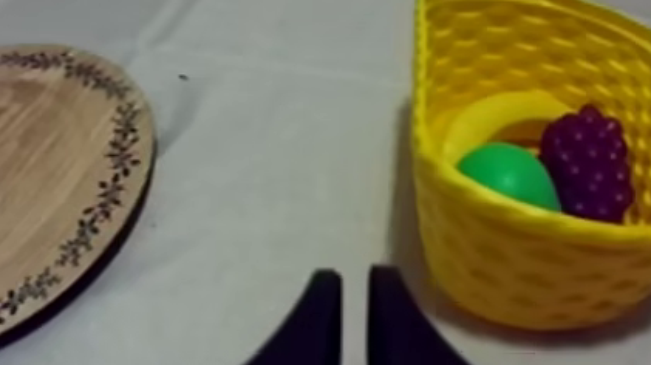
Which one is less deep in the scene, the point at x=180, y=81 or the point at x=260, y=17?
The point at x=180, y=81

How far from the camera would you say the point at x=342, y=152 is? (in centimeters) A rough figure will do.
41 centimetres

The point at x=613, y=102 or the point at x=153, y=73, farther from camera?
The point at x=153, y=73

Is the point at x=156, y=242 nearer to the camera than the point at x=600, y=0, or the other way round?
The point at x=156, y=242

